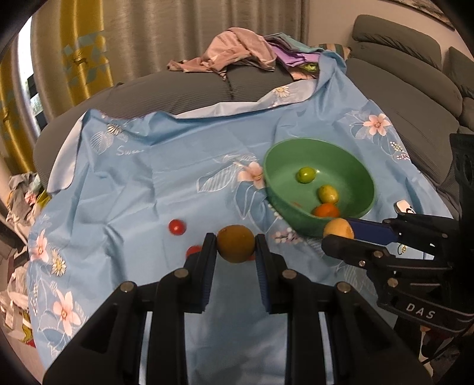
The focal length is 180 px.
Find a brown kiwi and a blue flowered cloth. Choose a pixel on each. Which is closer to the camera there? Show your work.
Brown kiwi: pixel (235, 243), depth: about 10.8 cm
Blue flowered cloth: pixel (166, 184), depth: about 36.5 cm
Depths: 10.8 < 36.5
Answer: brown kiwi
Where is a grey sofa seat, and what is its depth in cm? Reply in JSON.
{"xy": [190, 92], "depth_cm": 50.6}
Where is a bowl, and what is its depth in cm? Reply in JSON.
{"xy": [281, 166], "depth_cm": 35.8}
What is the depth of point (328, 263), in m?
0.24
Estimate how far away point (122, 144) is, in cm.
46.1
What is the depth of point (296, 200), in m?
0.33
